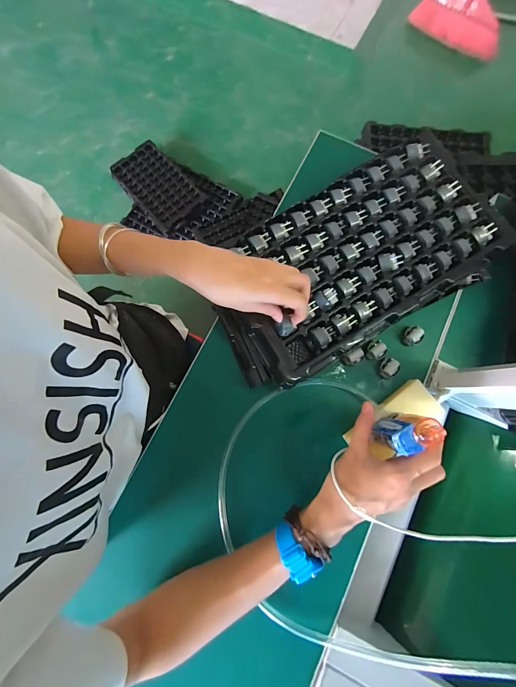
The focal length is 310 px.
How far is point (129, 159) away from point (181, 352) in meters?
1.114

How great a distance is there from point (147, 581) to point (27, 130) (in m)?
2.014

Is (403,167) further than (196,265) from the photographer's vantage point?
Yes

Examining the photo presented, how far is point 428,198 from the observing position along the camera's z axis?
402 mm

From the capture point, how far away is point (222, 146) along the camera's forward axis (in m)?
1.325

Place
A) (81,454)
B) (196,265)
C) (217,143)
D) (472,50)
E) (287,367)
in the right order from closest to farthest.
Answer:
(81,454)
(196,265)
(287,367)
(217,143)
(472,50)

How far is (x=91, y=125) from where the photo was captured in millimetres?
1381

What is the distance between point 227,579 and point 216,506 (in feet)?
0.264

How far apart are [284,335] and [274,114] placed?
1432 mm

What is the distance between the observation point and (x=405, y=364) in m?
0.428

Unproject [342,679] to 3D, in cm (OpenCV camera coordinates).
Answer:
(9.6, 37.3, 37.3)

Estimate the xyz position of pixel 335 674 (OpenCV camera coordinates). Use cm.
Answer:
(8.7, 36.8, 37.4)

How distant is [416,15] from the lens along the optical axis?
1.406 metres

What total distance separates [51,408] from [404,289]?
0.393 metres

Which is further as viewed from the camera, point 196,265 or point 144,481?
point 144,481

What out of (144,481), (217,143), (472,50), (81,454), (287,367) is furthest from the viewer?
(472,50)

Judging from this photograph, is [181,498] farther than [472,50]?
No

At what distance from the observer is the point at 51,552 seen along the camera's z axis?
0.253m

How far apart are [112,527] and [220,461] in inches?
5.80

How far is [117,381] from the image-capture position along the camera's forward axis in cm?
30.2

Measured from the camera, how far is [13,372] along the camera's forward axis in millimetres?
205

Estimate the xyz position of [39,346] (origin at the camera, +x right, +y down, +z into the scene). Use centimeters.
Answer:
(-15.2, 0.1, 22.0)

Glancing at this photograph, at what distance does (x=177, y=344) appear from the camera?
53.5 centimetres
